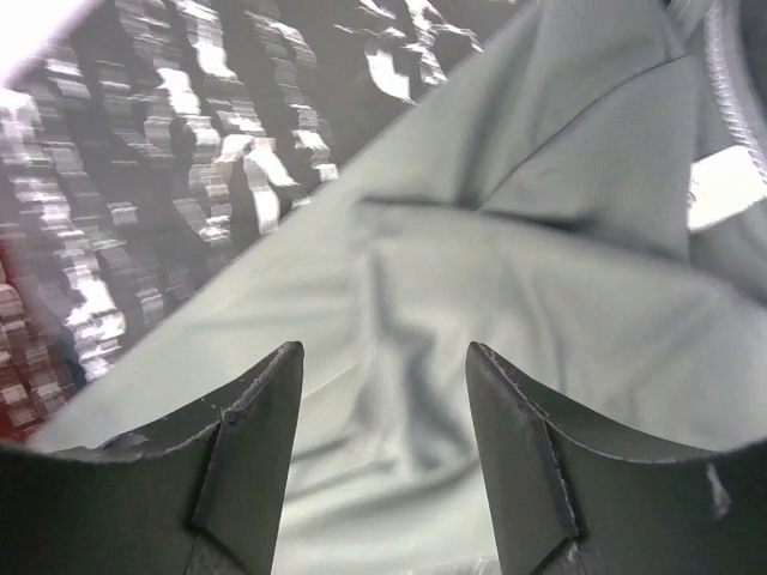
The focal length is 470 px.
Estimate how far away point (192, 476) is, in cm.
6.7
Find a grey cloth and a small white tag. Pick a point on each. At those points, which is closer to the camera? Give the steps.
Grey cloth: at (512, 221), depth ≈ 22.5 cm
Small white tag: at (728, 185), depth ≈ 18.5 cm
Compare the depths: 18.5 < 22.5
Closer: small white tag
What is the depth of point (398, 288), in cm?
25.9
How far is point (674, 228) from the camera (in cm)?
19.7
